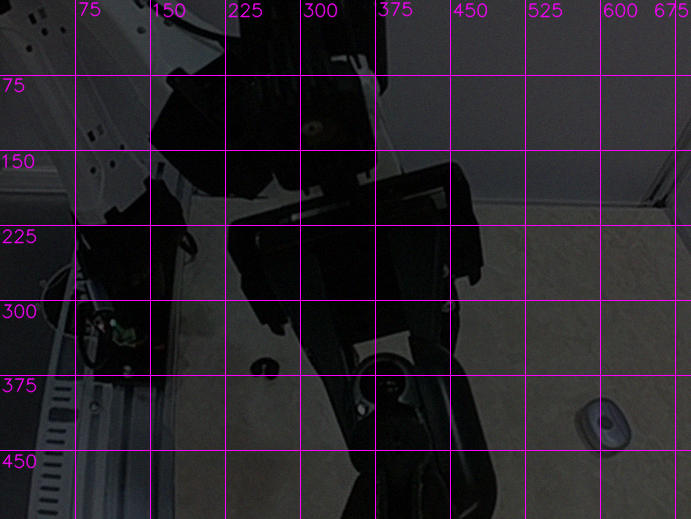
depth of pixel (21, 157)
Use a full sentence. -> The image puts pixel (21, 157) at a depth of 0.668 metres.
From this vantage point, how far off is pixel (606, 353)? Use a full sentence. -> The range from the camera to pixel (606, 353) is 0.612 metres.
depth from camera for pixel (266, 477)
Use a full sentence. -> Pixel (266, 477) sits 0.476 metres from the camera.
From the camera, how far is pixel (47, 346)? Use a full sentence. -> Measured from the camera, pixel (47, 346) is 0.520 metres away.
